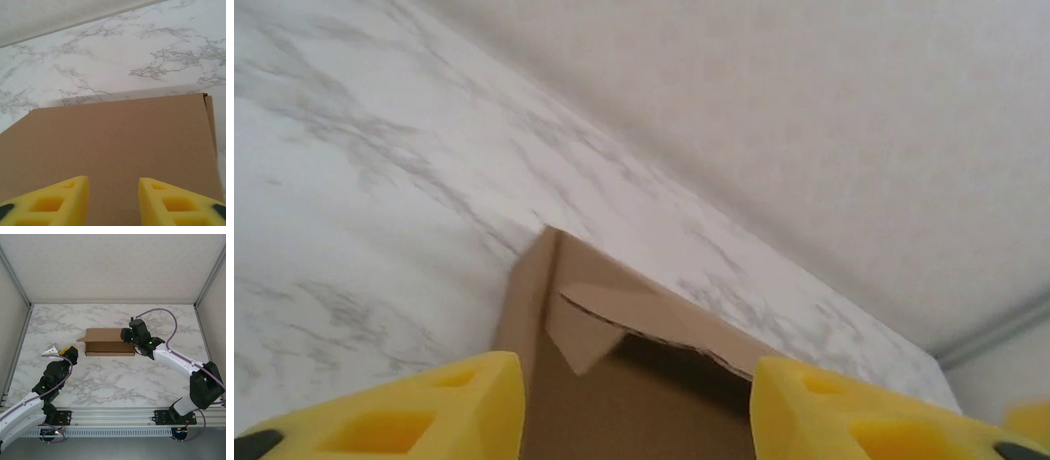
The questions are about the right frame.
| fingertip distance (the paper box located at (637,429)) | 0.27 m. |
